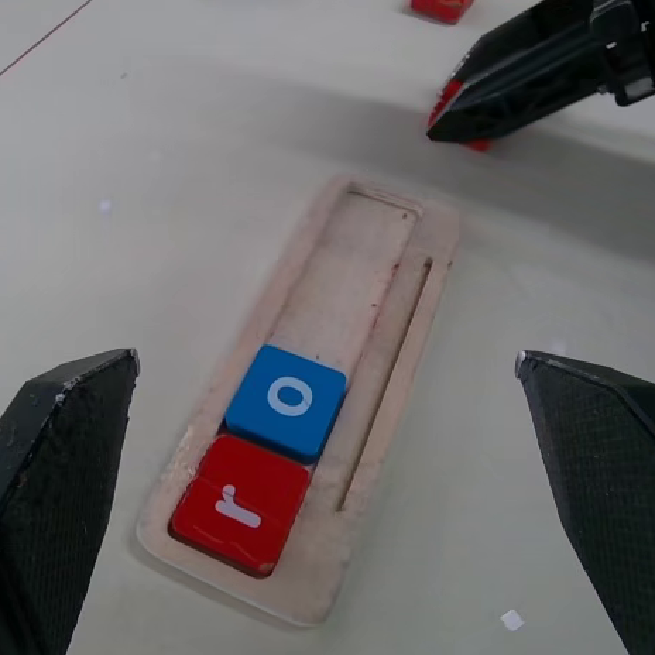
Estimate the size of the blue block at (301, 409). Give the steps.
Real span ≈ 3.1 cm
Edge pixels: (242, 385), (333, 422)
Span in pixels = √((333 - 242)² + (422 - 385)²) = 98 px
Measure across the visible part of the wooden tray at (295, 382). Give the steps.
Real span ≈ 5.9 cm
Edge pixels: (231, 353), (394, 428)
Span in pixels = √((394 - 231)² + (428 - 353)²) = 179 px
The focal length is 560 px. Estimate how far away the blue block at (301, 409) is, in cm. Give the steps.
Distance from the camera = focal length · real span / span in pixels = 560 · 3.1 / 98 = 17.7 cm
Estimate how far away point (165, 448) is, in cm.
17.6
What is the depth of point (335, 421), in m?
0.18
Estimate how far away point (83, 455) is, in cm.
7.6
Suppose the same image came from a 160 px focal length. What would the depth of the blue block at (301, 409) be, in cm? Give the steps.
Distance from the camera = focal length · real span / span in pixels = 160 · 3.1 / 98 = 5.1 cm
